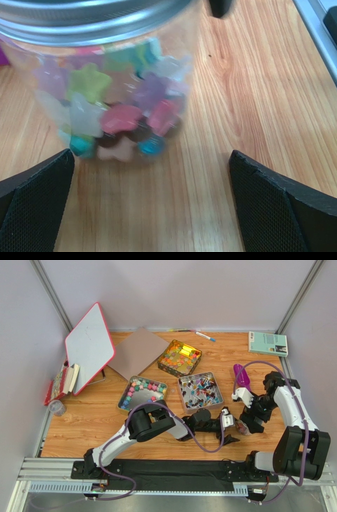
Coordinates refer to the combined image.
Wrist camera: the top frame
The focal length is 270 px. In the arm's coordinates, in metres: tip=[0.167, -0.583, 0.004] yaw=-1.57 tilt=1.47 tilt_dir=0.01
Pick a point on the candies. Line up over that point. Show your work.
Candies: pixel (116, 112)
Going straight down, the gripper lands at: (150, 158)
Error right in the image ≈ -0.011 m
Error up in the image ≈ -0.002 m
Image right, in the arm's axes = (cos(yaw), sin(yaw)) = (cos(-1.57), sin(-1.57)) = (0.001, -1.000)
Image up, in the arm's axes = (-sin(yaw), cos(yaw)) = (1.000, 0.001)
Move = error right × image right + error up × image up = -0.011 × (0.001, -1.000) + (-0.002) × (1.000, 0.001) = (-0.002, 0.011) m
Goal = tip + move = (0.167, -0.583) + (-0.002, 0.011) = (0.165, -0.572) m
Distance to move = √((-0.002)² + 0.011²) = 0.011 m
Lined up before moving (within 0.02 m)? 0.011 < 0.02, so yes
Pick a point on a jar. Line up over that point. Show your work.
Jar: pixel (70, 53)
Going straight down, the gripper lands at: (150, 158)
Error right in the image ≈ -0.019 m
Error up in the image ≈ -0.004 m
Image right, in the arm's axes = (cos(yaw), sin(yaw)) = (cos(-1.57), sin(-1.57)) = (0.001, -1.000)
Image up, in the arm's axes = (-sin(yaw), cos(yaw)) = (1.000, 0.001)
Move = error right × image right + error up × image up = -0.019 × (0.001, -1.000) + (-0.004) × (1.000, 0.001) = (-0.004, 0.019) m
Goal = tip + move = (0.167, -0.583) + (-0.004, 0.019) = (0.163, -0.564) m
Distance to move = √((-0.004)² + 0.019²) = 0.019 m
Lined up before moving (within 0.02 m)? 0.019 < 0.02, so yes
